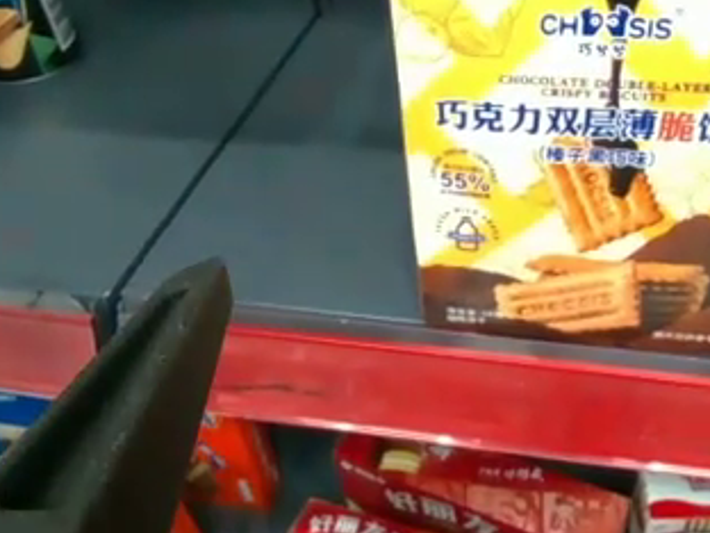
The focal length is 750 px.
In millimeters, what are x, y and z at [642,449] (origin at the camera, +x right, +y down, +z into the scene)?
(105, 67, 257)

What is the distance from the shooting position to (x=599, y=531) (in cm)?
50.2

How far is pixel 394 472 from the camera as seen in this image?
57.0 cm

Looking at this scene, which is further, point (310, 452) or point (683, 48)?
point (310, 452)

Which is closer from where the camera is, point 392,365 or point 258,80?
point 392,365

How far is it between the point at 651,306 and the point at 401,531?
0.35 meters

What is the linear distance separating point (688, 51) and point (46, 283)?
0.27 metres

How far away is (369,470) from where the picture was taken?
0.58 metres

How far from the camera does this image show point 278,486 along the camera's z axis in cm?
69.2

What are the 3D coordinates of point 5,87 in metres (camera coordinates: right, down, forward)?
(-0.203, -0.105, 0.481)

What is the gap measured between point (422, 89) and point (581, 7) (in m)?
0.05

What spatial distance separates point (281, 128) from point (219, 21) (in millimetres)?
143

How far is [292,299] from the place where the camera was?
0.994ft

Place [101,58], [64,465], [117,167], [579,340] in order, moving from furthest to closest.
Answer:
1. [101,58]
2. [117,167]
3. [579,340]
4. [64,465]

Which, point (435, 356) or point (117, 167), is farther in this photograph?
point (117, 167)

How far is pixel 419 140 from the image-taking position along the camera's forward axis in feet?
0.71

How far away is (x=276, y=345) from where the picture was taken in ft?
0.95

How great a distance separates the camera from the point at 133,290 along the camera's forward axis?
1.073 feet

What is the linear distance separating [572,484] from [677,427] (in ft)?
0.98

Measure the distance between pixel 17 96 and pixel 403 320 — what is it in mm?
305

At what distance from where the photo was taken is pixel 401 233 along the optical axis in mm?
324

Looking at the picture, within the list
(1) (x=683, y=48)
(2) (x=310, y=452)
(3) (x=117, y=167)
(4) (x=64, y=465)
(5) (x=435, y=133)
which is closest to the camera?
(4) (x=64, y=465)

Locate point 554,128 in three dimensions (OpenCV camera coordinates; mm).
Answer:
(55, -38, 202)
